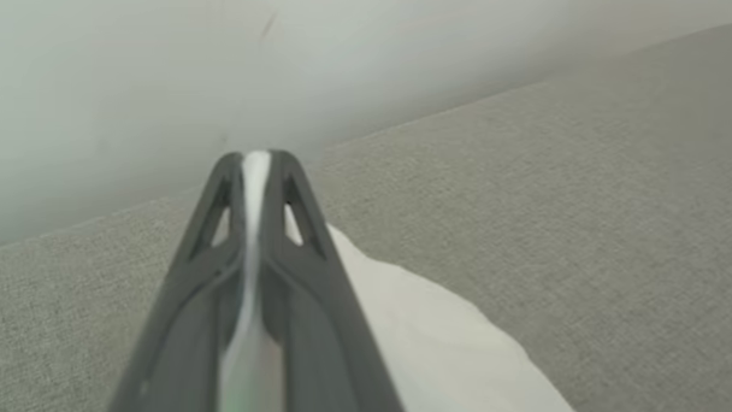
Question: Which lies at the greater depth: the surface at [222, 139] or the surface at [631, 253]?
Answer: the surface at [222, 139]

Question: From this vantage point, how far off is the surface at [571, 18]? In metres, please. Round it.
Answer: roughly 0.59 metres

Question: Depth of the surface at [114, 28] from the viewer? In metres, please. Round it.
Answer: roughly 0.32 metres

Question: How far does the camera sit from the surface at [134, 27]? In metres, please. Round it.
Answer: roughly 0.33 metres

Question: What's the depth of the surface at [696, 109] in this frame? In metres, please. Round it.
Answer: roughly 0.48 metres

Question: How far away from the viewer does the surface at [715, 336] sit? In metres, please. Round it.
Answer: roughly 0.28 metres

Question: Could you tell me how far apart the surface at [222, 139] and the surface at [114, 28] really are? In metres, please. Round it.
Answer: roughly 0.13 metres

